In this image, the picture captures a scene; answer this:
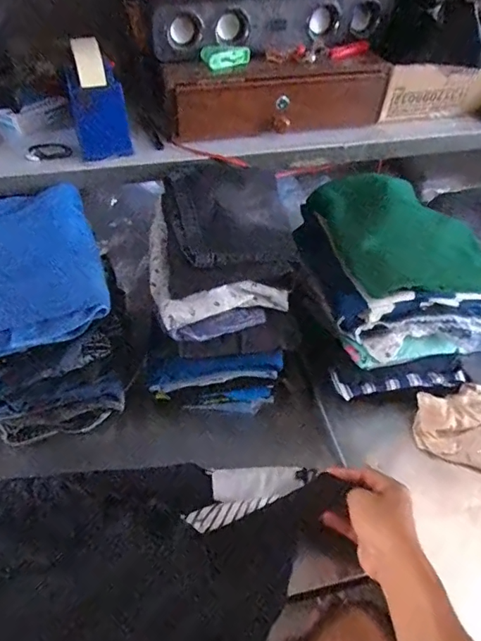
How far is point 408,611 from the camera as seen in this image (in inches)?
17.19

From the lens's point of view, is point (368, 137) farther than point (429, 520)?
Yes

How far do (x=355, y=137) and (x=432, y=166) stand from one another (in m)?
0.48

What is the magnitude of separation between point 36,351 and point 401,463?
0.51 m

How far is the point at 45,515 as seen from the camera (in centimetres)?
59.0

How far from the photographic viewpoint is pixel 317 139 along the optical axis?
692 millimetres

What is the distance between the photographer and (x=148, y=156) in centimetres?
65.2

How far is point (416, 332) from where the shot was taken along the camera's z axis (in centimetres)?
59.0

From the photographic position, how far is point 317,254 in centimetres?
65.0

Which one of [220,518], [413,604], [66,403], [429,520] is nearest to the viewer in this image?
[413,604]

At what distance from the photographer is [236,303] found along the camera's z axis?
1.849 ft

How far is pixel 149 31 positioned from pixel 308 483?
2.162ft

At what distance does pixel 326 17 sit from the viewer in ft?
2.25

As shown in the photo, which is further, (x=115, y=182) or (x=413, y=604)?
(x=115, y=182)

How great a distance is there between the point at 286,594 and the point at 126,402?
0.32 meters

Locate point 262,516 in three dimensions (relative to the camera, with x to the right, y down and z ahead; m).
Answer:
(0.026, 0.239, 0.566)

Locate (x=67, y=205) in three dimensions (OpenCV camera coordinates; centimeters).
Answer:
(-23.1, -15.4, 58.1)

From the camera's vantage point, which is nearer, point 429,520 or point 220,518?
point 220,518

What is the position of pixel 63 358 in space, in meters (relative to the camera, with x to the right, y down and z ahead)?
(-0.235, 0.050, 0.586)

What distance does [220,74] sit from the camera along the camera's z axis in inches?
25.42

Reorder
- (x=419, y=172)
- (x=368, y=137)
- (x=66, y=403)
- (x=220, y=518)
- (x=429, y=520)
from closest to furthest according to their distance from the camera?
1. (x=220, y=518)
2. (x=429, y=520)
3. (x=66, y=403)
4. (x=368, y=137)
5. (x=419, y=172)

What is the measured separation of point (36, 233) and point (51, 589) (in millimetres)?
431

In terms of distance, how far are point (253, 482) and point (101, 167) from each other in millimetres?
470
